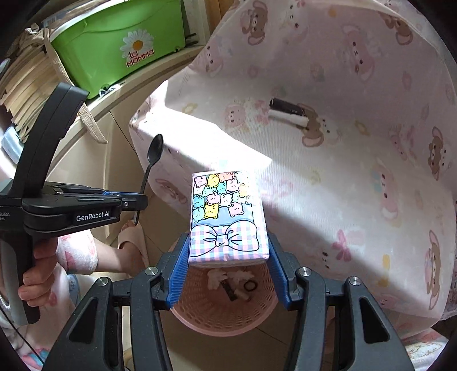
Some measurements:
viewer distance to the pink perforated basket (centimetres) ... 36.7
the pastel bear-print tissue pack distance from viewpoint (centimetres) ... 11.0
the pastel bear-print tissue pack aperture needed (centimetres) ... 4.9
